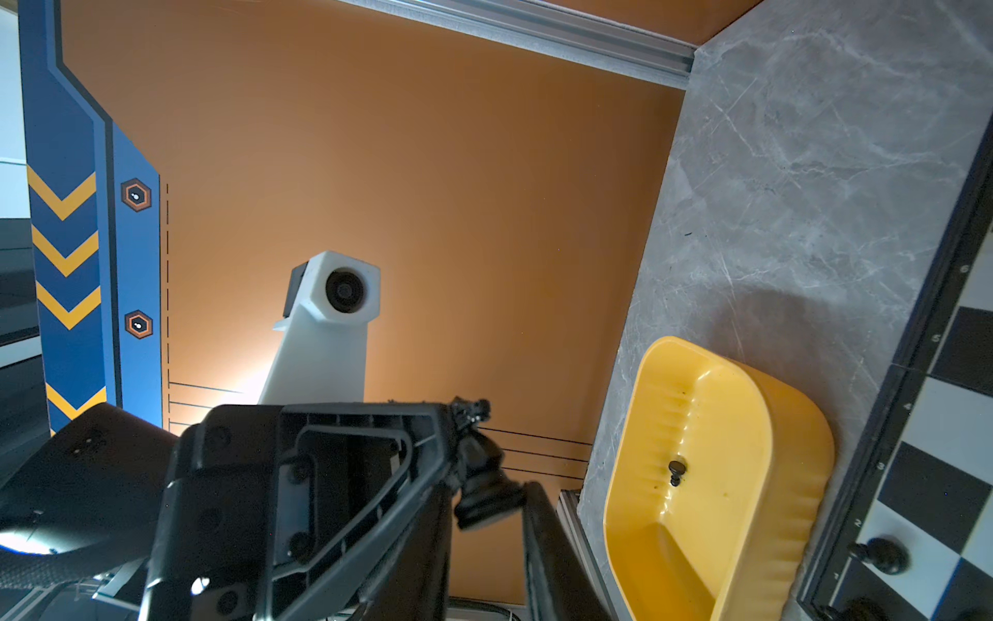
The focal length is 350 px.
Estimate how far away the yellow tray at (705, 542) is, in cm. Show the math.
Actual size ≈ 17.8 cm
Opposite edges: (615, 467), (811, 524)
Apparent size = √((811 - 615)² + (524 - 467)²) = 204 px
Depth = focal length × actual size / apparent size = 350 × 17.8 / 204 = 30.5 cm
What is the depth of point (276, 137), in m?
0.54
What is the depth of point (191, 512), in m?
0.11
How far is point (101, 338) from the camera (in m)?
0.58
